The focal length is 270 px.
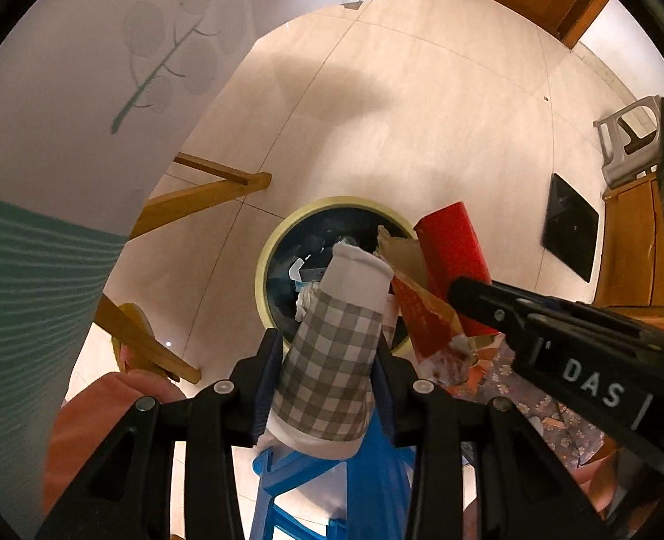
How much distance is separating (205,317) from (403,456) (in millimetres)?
590

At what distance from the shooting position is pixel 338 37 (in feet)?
2.24

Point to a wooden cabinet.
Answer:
[632,240]

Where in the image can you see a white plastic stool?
(628, 147)

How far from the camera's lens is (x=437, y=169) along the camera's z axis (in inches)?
24.97

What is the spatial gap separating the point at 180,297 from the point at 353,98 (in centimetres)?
75.2

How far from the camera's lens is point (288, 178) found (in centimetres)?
67.0

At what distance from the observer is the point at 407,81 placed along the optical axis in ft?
2.15

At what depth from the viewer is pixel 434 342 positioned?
0.15 m

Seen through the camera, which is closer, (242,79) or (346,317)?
(346,317)

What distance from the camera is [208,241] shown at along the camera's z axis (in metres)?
0.69

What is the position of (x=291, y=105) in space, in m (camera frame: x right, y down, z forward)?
(-0.116, -0.481, 0.681)

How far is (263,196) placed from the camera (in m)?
0.68

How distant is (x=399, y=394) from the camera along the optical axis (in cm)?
8.3

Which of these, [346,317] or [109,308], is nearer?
[346,317]

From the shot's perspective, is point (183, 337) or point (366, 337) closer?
point (366, 337)

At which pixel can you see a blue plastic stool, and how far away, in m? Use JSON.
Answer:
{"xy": [376, 493], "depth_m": 0.283}

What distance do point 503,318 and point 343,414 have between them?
78 millimetres

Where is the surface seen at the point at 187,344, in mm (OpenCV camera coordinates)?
(-408, 211, 670)

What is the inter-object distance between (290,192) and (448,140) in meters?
0.46
